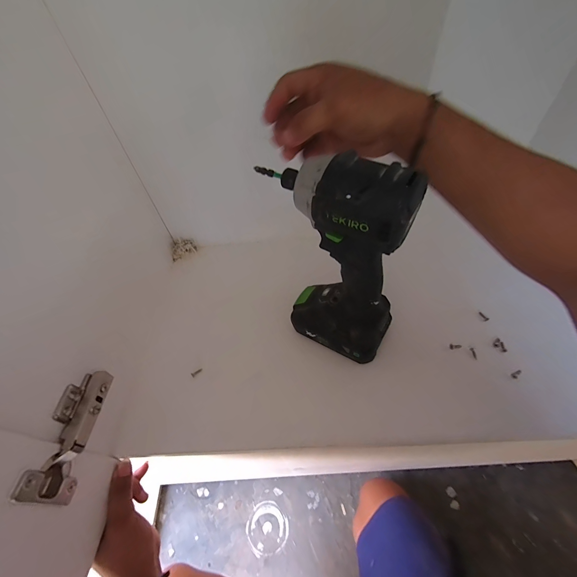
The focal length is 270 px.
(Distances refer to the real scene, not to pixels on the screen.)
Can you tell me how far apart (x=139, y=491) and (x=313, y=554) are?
1.929ft

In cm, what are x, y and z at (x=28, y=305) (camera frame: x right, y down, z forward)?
(-24.8, 1.6, 26.1)

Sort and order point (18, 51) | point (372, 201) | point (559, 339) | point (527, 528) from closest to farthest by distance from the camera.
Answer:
point (372, 201) < point (18, 51) < point (559, 339) < point (527, 528)

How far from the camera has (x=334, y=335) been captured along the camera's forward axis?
0.34 metres

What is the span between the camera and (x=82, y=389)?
279 millimetres

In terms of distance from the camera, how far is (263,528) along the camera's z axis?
0.72 metres

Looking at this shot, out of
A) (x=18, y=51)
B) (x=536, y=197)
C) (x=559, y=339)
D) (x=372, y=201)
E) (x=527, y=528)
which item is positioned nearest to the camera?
(x=372, y=201)

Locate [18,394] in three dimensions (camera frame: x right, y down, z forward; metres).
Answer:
(-0.227, 0.089, 0.230)

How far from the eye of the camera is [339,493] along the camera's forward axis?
744 millimetres

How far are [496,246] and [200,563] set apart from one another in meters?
0.94

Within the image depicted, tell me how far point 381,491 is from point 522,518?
37.3cm

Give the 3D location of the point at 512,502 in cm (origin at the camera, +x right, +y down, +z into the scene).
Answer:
(57.5, 54.9, 70.2)

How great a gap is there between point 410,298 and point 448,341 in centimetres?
8.8

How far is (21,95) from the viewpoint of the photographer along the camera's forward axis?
0.28 meters

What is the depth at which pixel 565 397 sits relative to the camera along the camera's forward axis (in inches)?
13.56

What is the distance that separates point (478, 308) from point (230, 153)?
0.44 metres

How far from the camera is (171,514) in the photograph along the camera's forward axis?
747mm

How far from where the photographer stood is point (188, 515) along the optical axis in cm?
74.3

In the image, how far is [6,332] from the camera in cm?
23.8

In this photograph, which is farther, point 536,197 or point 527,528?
point 527,528

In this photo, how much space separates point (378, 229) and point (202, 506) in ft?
2.96

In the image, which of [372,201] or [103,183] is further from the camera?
[103,183]

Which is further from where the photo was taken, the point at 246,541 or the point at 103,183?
the point at 246,541
